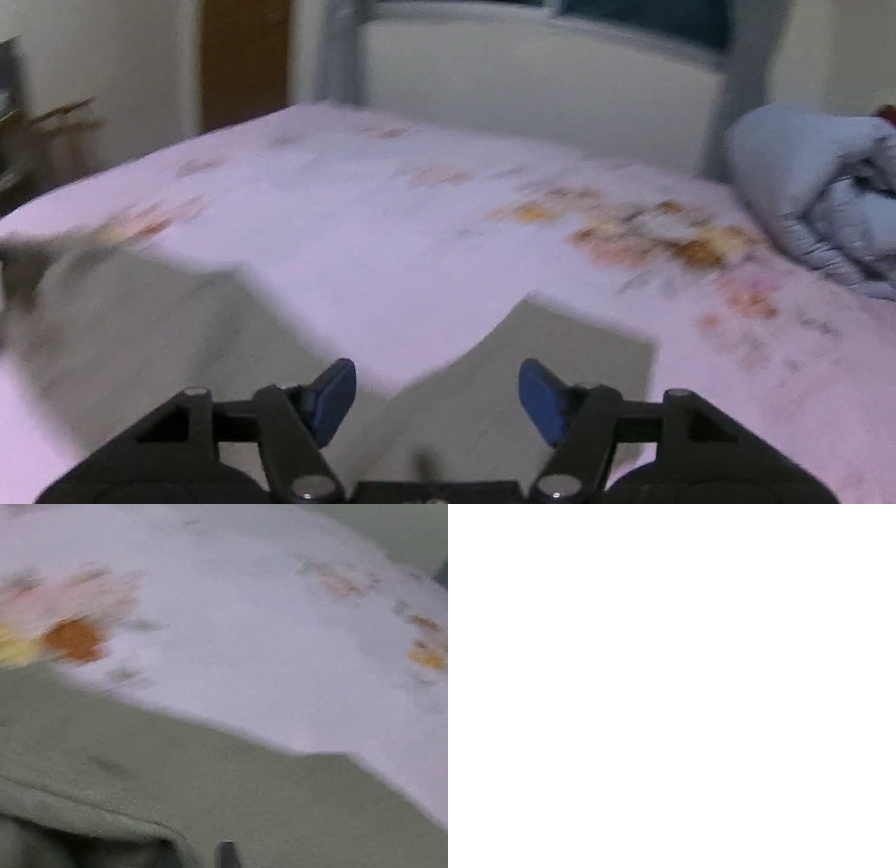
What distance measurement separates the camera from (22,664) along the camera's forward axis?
29.4 cm

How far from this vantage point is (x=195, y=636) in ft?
1.36

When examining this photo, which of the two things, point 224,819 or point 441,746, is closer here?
point 224,819

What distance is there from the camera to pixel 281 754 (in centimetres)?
31.4

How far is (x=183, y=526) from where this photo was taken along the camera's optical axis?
0.62 meters

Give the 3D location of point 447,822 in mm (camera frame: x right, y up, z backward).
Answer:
(218, -123, -369)

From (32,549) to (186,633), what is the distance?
187mm

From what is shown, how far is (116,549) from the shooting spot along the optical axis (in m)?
0.48

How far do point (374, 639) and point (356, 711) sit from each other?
205 millimetres

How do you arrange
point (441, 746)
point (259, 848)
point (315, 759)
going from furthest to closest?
point (441, 746)
point (315, 759)
point (259, 848)

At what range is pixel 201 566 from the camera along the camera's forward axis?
1.735ft

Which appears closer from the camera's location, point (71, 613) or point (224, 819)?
point (224, 819)

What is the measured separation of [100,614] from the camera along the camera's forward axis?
1.244 ft

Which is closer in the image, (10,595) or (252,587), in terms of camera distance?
(10,595)

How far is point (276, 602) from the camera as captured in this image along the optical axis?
1.771 ft

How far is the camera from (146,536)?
0.54 meters

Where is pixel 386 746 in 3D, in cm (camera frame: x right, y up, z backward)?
(16.1, -5.6, -41.2)

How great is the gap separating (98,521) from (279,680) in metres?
0.31

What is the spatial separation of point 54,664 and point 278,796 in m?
0.19

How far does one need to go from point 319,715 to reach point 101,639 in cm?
20.6

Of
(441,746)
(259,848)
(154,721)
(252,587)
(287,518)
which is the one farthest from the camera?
(287,518)

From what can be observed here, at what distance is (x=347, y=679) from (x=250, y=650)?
4.77 inches

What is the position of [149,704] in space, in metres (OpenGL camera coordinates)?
(-0.055, -0.013, -0.322)
